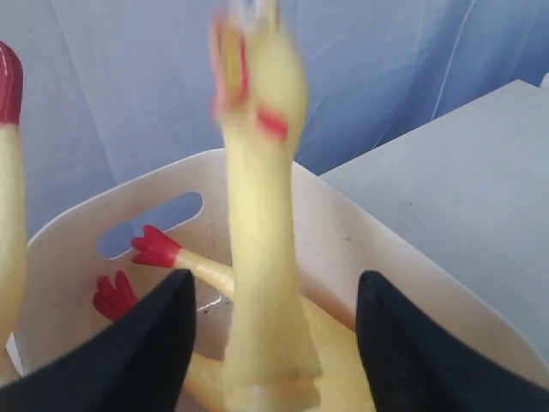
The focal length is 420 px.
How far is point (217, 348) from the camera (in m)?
0.333
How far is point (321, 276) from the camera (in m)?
0.298
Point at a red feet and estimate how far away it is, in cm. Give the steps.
Position in the image: (159, 249)
Edge pixels: (147, 264), (162, 232)
Size in the image = √((162 - 147)² + (264 - 232)²) = 35 px
Real size ≈ 2.3 cm
Distance = focal length × real size / size in the image = 420 × 2.3 / 35 = 27.6 cm
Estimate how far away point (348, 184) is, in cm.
48.9
